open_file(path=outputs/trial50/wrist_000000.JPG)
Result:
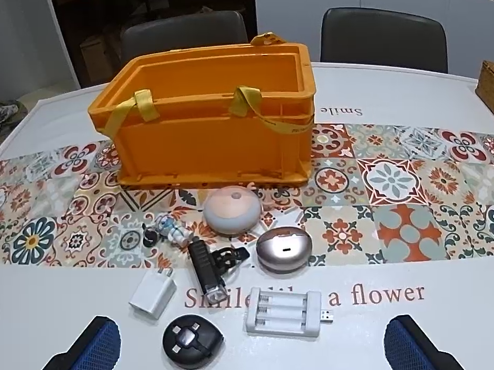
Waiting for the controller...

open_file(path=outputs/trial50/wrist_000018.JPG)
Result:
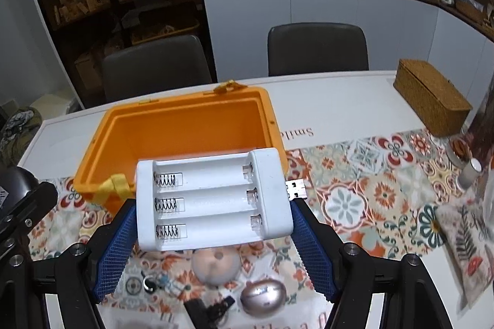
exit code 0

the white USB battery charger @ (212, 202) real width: 4.6 cm.
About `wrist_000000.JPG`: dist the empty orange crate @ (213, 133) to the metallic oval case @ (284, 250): 17.2 cm.
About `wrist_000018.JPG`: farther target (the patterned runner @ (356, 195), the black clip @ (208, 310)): The patterned runner.
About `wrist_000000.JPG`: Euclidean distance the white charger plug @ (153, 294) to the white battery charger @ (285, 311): 14.4 cm.
